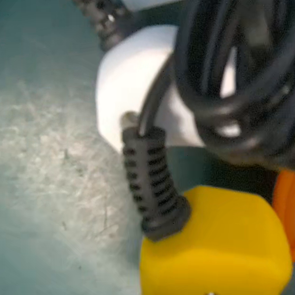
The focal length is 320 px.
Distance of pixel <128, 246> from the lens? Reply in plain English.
Pixel <128, 246> appears at a camera distance of 10.6 centimeters.

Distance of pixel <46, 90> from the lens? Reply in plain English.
Pixel <46, 90> appears at a camera distance of 9.4 centimeters.

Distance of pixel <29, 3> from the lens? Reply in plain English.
Pixel <29, 3> appears at a camera distance of 8.9 centimeters.

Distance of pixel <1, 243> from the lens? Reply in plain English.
Pixel <1, 243> appears at a camera distance of 11.0 centimeters.

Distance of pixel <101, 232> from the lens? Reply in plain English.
Pixel <101, 232> appears at a camera distance of 10.5 centimeters.

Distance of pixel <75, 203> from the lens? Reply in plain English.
Pixel <75, 203> appears at a camera distance of 10.3 centimeters.

